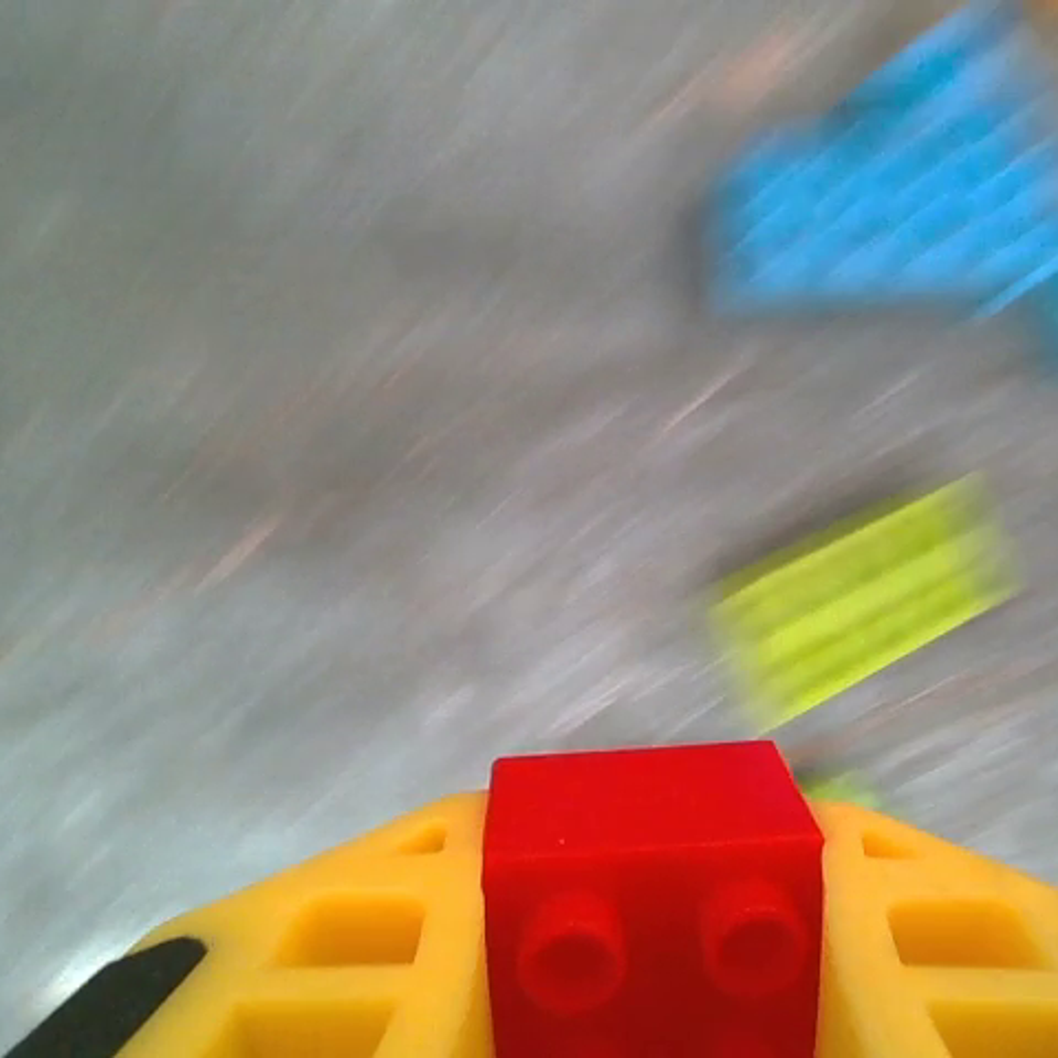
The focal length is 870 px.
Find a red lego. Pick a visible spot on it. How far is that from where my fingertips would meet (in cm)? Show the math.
Where the fingertips would meet: at (652, 852), depth ≈ 9.4 cm
Red lego: at (649, 876), depth ≈ 6.6 cm
Ahead = object depth - fingertip depth = 6.6 - 9.4 = -2.8 cm
Right of the fingertips ≈ -0.1 cm
Down from the fingertips ≈ -0.8 cm
Total distance = sqrt(ahead^2 + right^2 + down^2) = sqrt((-2.8)^2 + (-0.1)^2 + (-0.8)^2) = 2.9 cm
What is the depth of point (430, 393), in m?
0.184
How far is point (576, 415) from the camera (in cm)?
19.4
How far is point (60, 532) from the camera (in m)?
0.163
